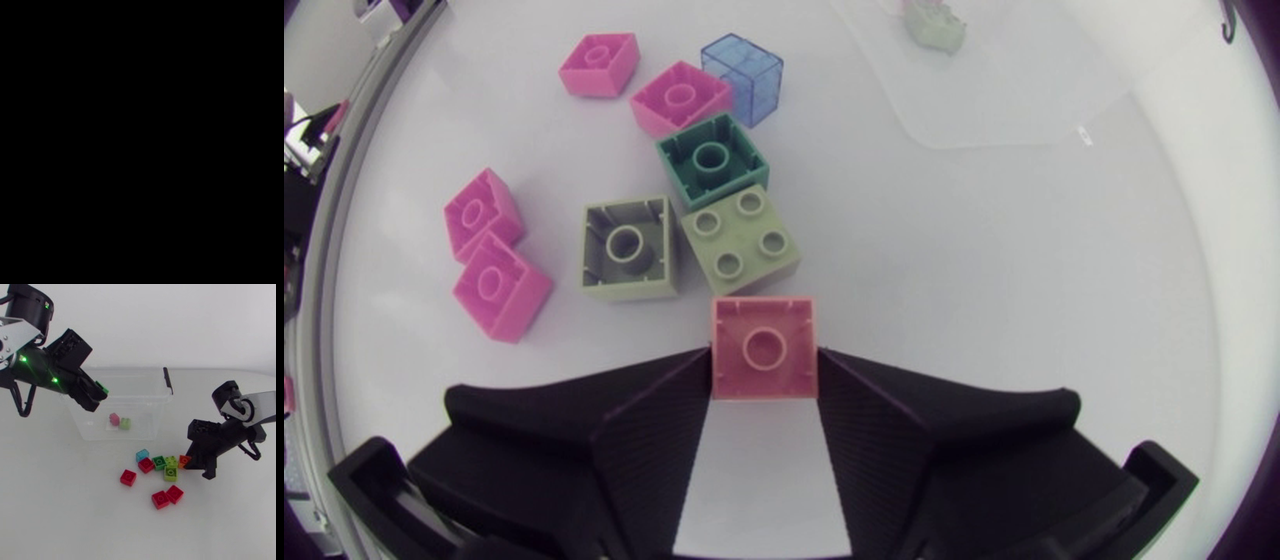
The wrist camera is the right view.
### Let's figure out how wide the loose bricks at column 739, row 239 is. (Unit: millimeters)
30 millimeters

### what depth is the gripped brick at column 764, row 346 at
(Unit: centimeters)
13.3 centimeters

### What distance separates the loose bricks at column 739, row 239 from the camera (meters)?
0.116 meters

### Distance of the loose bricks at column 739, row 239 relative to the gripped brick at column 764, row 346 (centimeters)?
4.4 centimeters

